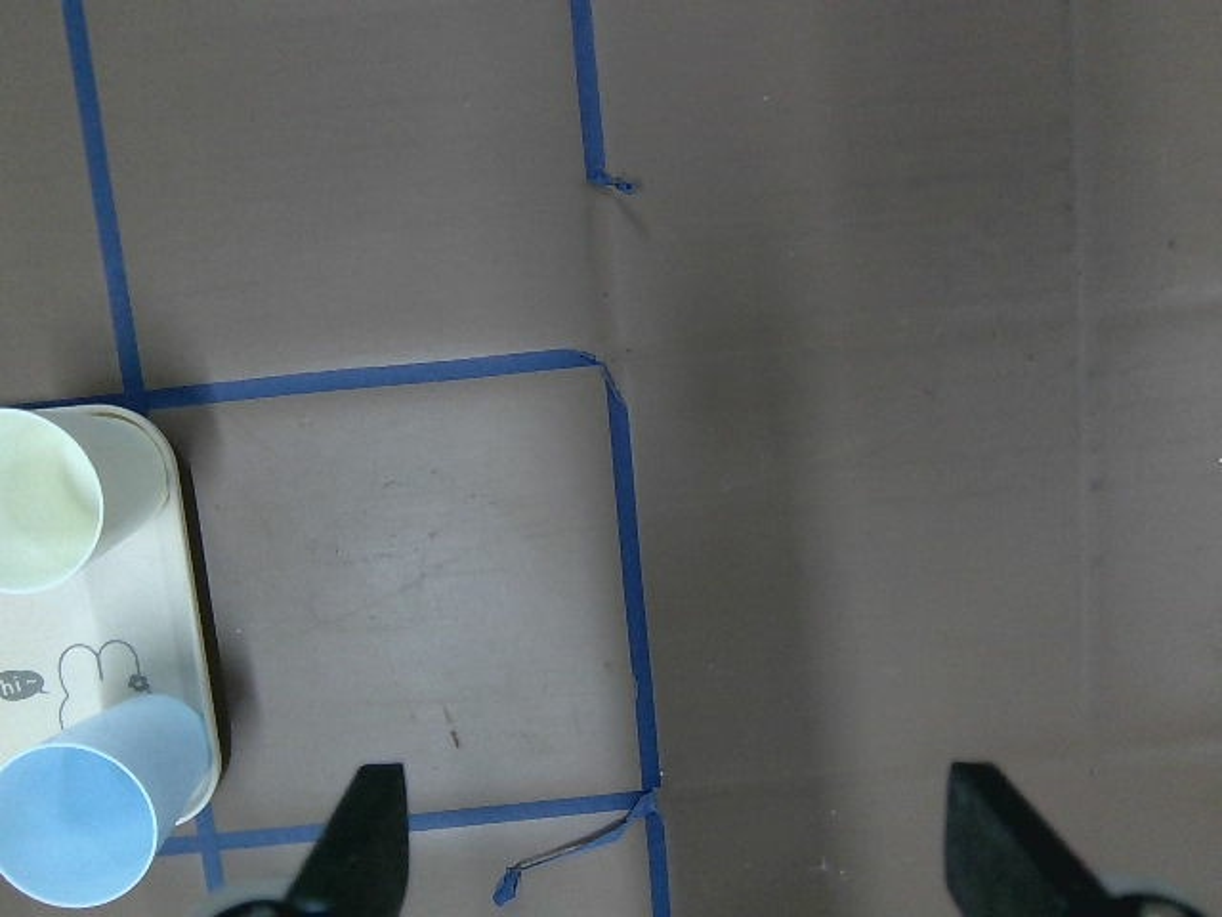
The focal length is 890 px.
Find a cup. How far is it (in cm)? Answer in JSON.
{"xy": [96, 797], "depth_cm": 44.2}
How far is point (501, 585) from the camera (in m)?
0.462
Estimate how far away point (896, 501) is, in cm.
46.1
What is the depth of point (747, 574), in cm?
46.4
